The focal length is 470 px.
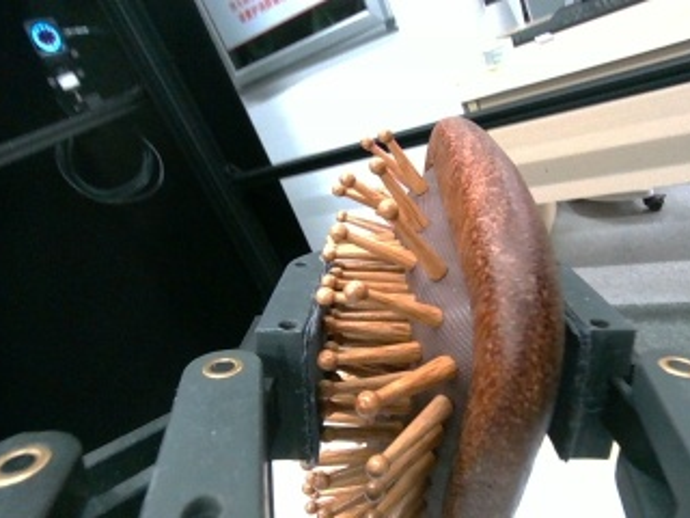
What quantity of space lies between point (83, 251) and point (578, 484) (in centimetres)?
131.9

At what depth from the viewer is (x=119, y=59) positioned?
1.323 meters

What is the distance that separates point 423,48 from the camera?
121.0 cm

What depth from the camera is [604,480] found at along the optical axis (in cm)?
32.2

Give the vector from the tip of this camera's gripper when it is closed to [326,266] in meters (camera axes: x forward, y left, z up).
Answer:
(0.000, 0.022, 0.005)

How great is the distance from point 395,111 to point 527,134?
0.374 m

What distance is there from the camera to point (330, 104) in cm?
143.8

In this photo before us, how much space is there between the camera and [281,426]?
0.083m

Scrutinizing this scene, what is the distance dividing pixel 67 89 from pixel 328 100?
2.244 feet

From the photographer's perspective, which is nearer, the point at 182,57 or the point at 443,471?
the point at 443,471

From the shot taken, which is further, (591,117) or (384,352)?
(591,117)

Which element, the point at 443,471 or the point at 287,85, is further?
the point at 287,85

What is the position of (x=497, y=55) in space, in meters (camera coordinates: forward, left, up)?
(1.152, -0.385, 0.515)

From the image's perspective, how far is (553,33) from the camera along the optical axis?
1.198 meters

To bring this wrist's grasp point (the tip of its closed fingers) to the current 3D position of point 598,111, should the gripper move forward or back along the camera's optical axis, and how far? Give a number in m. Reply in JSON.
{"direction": "forward", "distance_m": 1.002}

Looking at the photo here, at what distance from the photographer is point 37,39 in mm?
1181

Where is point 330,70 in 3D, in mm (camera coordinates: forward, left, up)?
(1377, 38, 553)

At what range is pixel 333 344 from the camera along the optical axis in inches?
3.57

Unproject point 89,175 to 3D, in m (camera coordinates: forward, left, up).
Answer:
(1.330, 0.694, 0.227)

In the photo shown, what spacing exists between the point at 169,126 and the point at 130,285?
474 mm

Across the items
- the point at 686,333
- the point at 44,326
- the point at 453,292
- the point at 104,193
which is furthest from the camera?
the point at 104,193

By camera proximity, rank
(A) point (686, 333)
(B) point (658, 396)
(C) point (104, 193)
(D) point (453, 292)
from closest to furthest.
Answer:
(B) point (658, 396), (D) point (453, 292), (A) point (686, 333), (C) point (104, 193)

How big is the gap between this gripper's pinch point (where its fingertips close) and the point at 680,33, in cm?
109.4

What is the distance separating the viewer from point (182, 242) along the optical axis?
149.7 cm

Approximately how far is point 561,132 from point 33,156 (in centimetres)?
135.3

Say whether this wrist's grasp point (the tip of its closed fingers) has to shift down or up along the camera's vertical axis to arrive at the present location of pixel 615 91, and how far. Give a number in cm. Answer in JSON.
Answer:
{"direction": "up", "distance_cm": 30.8}

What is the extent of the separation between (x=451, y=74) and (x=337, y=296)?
125.4cm
